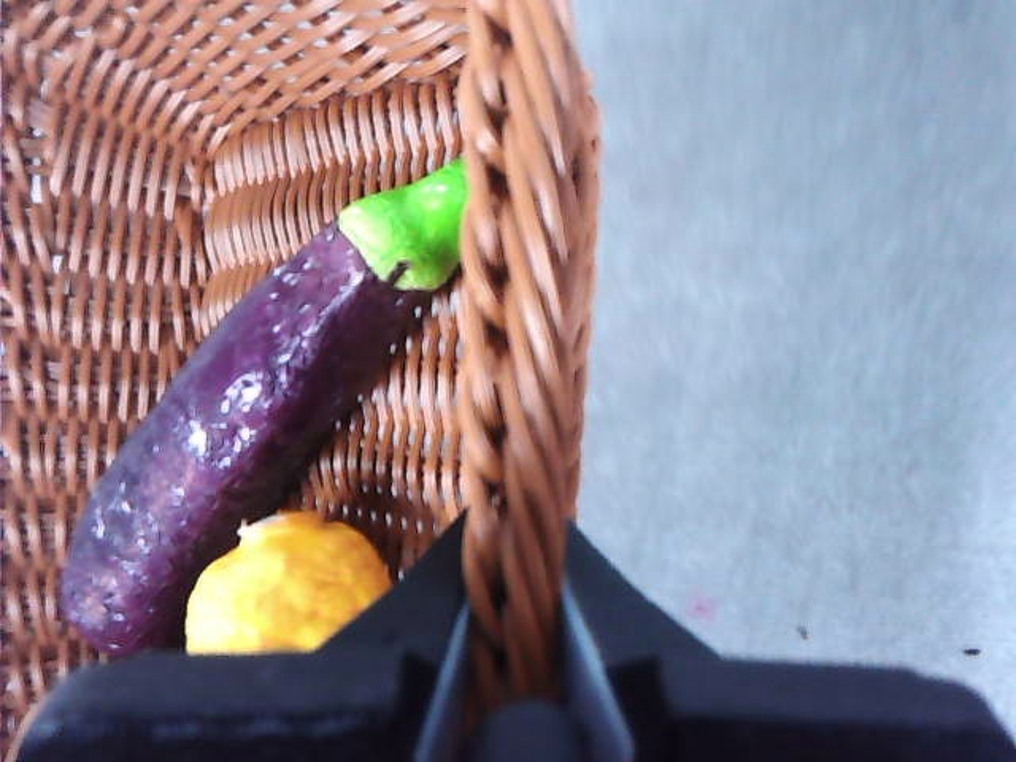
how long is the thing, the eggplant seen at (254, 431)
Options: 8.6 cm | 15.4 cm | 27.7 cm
15.4 cm
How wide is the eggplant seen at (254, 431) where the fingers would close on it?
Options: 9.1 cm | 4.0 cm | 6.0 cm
4.0 cm
